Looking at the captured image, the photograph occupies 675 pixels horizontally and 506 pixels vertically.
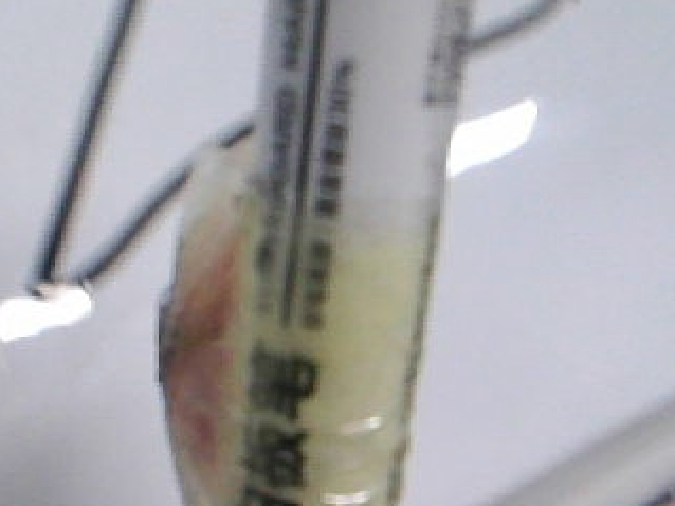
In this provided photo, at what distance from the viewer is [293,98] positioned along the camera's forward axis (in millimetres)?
83

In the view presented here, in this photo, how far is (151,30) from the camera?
18.7 cm

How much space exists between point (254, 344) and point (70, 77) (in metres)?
0.102

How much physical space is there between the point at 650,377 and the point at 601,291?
0.027 meters

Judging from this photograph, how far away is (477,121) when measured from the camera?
0.754ft

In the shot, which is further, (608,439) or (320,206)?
(608,439)

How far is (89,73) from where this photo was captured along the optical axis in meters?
0.180

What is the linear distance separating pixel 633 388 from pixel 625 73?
76 mm

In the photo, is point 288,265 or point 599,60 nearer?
point 288,265

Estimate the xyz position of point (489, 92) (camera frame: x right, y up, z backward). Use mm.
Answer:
(33, 35, -232)

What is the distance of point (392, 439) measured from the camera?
95mm

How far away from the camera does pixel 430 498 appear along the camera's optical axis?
221 millimetres

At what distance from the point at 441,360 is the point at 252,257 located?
0.138 m

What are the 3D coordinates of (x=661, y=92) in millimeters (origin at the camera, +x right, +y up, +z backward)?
(79, 39, -263)

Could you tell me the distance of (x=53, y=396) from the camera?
6.92 inches

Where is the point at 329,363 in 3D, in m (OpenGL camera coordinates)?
(-0.001, -0.009, -0.089)

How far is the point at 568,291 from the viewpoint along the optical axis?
0.245m

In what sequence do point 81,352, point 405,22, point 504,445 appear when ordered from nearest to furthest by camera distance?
point 405,22 < point 81,352 < point 504,445

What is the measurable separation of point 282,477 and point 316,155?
0.098 ft

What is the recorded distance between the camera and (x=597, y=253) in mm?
250

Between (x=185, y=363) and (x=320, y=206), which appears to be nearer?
(x=320, y=206)

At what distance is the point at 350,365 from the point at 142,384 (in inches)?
4.08

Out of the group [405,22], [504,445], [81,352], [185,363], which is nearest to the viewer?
[405,22]
